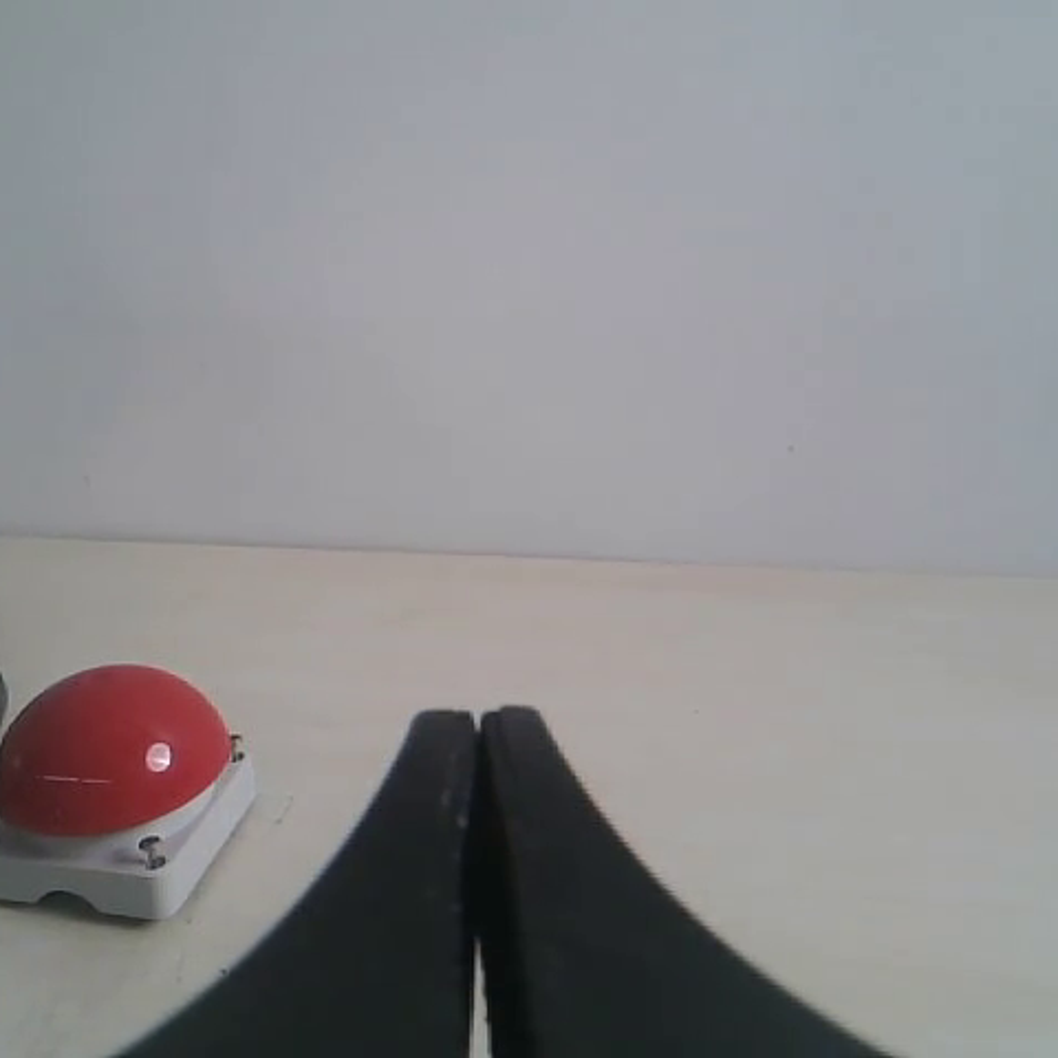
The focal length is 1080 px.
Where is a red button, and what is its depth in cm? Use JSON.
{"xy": [120, 743], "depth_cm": 41.0}
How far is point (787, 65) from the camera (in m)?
0.57
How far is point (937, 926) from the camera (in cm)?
39.9
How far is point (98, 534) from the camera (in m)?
0.73
